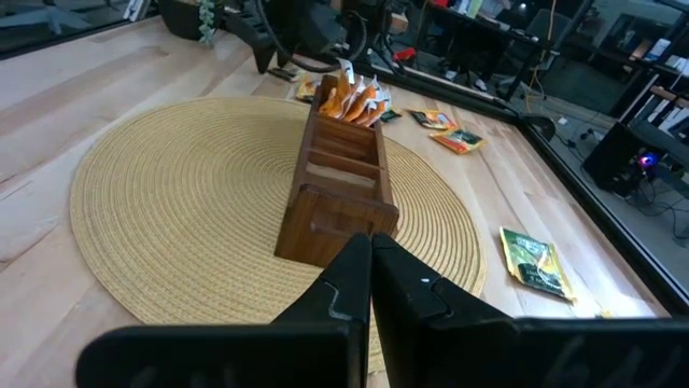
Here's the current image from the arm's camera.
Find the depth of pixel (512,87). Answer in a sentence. The depth is 438.2 centimeters.
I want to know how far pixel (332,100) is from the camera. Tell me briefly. 37.1 centimeters, roughly.
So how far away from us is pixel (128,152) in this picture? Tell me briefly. Looks like 30.2 centimeters.
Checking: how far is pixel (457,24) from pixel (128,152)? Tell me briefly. 444.7 centimeters or so.
